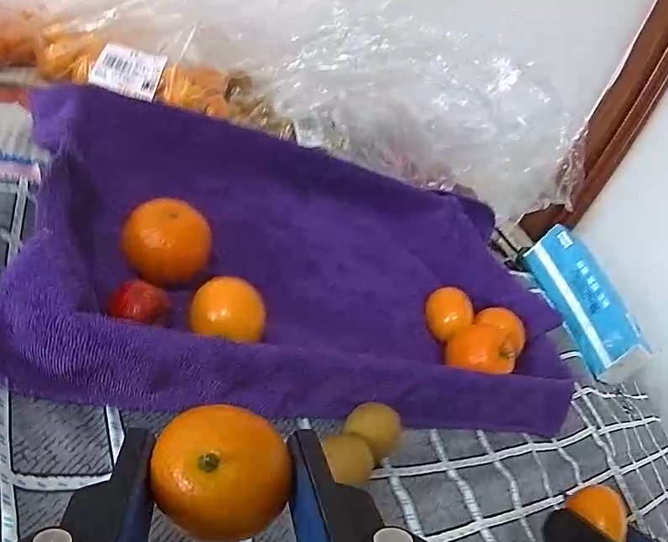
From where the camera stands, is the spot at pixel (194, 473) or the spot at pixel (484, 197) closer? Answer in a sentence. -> Pretty sure it's the spot at pixel (194, 473).
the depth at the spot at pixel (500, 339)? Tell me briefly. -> Maybe 0.292 m.
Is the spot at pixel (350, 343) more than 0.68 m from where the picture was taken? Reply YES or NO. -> NO
